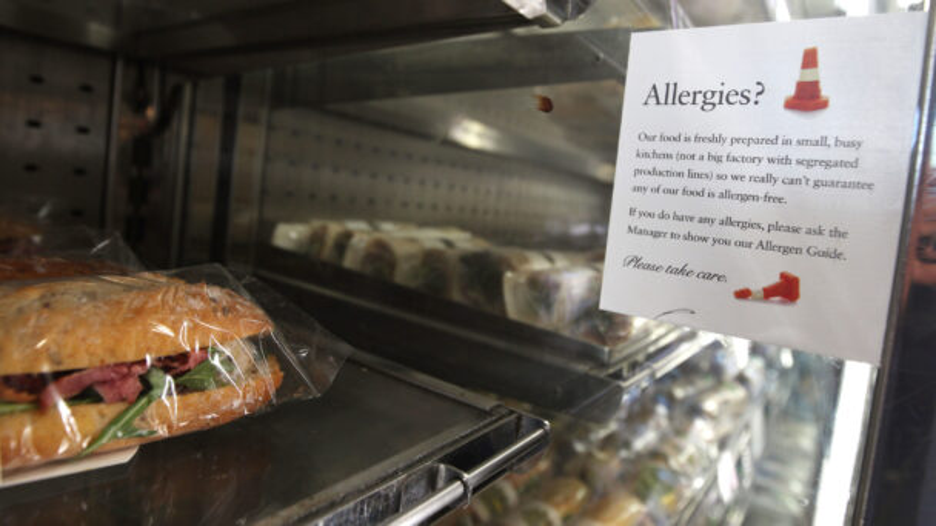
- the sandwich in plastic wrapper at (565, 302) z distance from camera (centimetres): 55
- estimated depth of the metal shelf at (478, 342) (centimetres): 56
